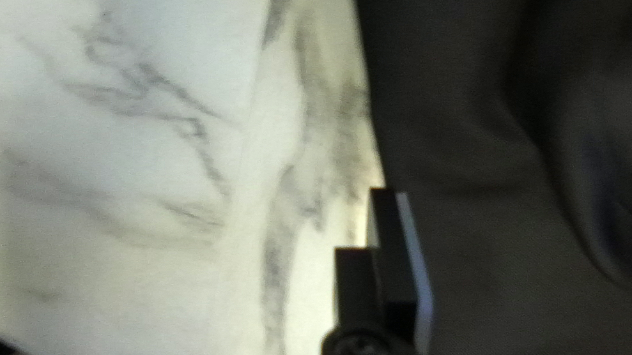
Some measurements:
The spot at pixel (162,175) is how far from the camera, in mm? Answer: Approx. 346 mm
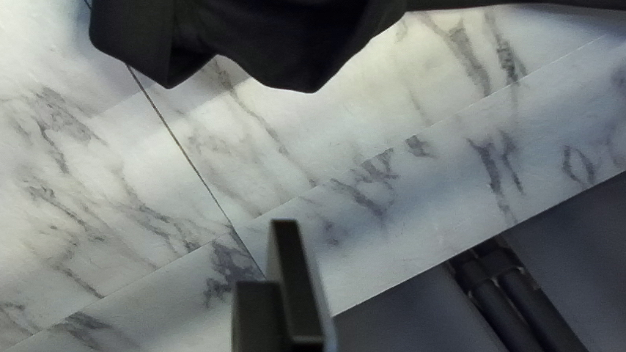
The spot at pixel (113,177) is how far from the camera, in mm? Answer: Approx. 469 mm
